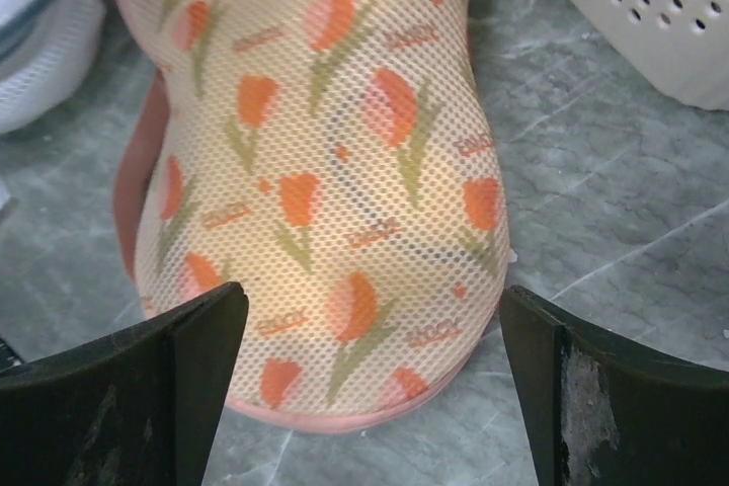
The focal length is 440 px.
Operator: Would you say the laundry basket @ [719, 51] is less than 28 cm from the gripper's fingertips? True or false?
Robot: True.
